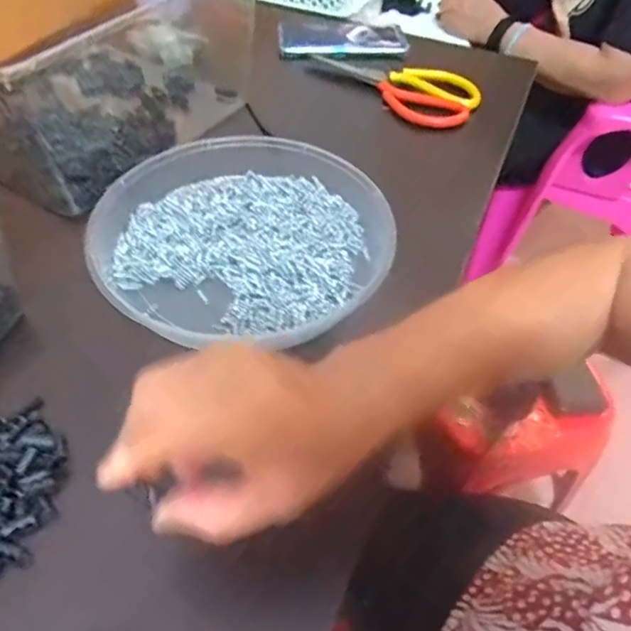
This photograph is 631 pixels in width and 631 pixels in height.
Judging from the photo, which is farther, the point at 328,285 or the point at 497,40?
the point at 497,40

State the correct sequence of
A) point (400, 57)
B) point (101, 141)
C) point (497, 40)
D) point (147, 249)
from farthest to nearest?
point (497, 40)
point (400, 57)
point (101, 141)
point (147, 249)

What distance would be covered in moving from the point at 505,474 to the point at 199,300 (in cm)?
49.5

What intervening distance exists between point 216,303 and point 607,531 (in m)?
0.355

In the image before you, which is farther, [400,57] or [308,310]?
[400,57]

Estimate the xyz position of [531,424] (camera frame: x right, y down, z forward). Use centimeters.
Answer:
(27.9, 14.1, 70.3)

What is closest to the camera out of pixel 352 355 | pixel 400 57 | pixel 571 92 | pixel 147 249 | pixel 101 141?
pixel 352 355

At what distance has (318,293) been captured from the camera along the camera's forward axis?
424 mm

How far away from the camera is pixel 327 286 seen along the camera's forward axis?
1.415ft

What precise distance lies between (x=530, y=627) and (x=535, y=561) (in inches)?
3.48

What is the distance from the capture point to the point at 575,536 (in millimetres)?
428

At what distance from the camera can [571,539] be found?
42.4 centimetres

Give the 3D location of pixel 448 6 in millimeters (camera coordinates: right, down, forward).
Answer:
(256, -593, 1045)

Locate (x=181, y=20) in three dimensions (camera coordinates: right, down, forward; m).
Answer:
(-0.169, -0.373, 0.688)

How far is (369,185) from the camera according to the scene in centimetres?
47.2

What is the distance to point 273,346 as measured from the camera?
15.01 inches

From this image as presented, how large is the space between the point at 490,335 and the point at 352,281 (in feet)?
0.542

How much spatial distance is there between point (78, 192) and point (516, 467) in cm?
60.5

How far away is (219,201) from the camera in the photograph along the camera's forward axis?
49.6 centimetres

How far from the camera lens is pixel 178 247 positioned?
1.480ft

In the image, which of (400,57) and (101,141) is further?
(400,57)

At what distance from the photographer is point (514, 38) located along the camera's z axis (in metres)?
0.983

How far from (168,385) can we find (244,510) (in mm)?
61
